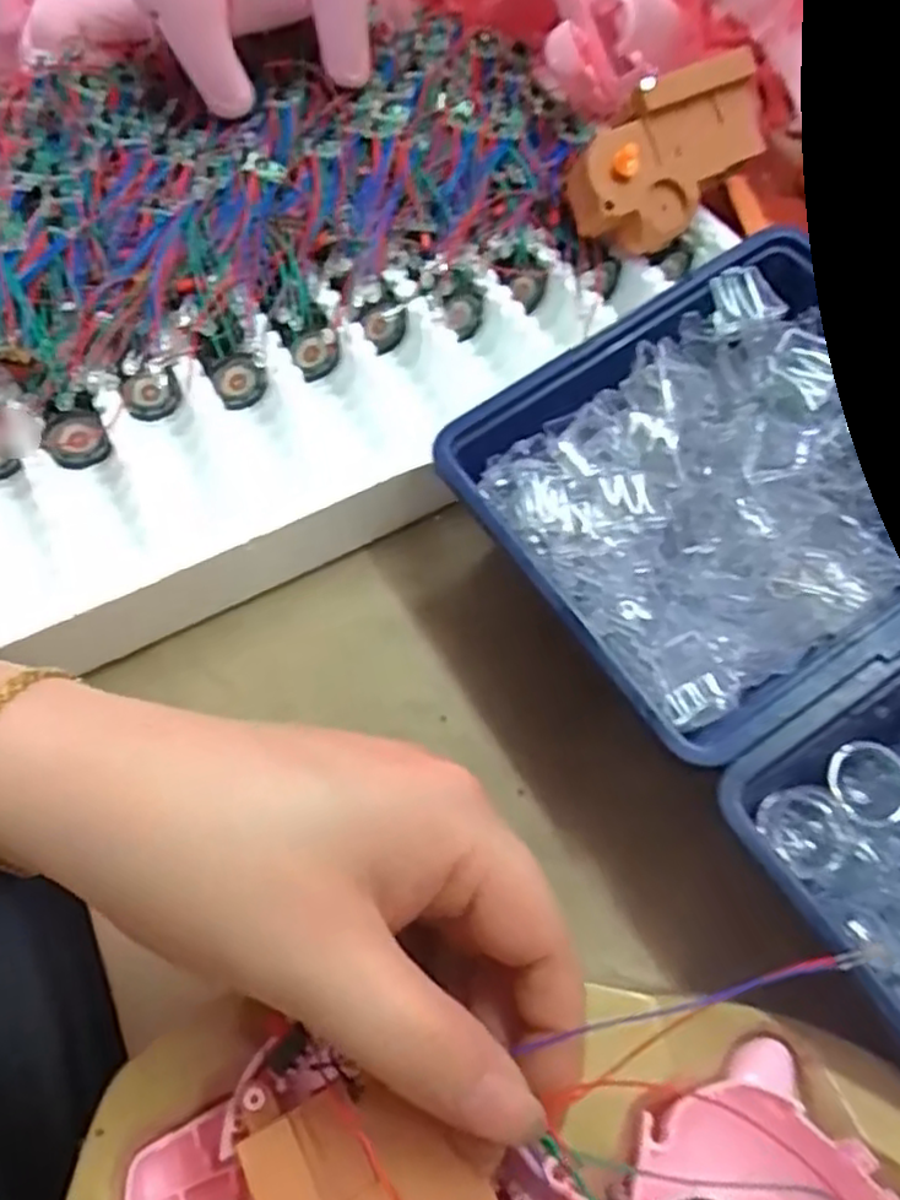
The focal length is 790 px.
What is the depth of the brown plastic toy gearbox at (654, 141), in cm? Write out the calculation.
Edge pixels: (753, 57), (579, 235)
Actual span ≈ 10.7 cm
Apparent span = sqrt((753 - 579)^2 + (235 - 57)^2) = 249 px
Depth = focal length * actual span / apparent span = 790 * 10.7 / 249 = 33.9 cm
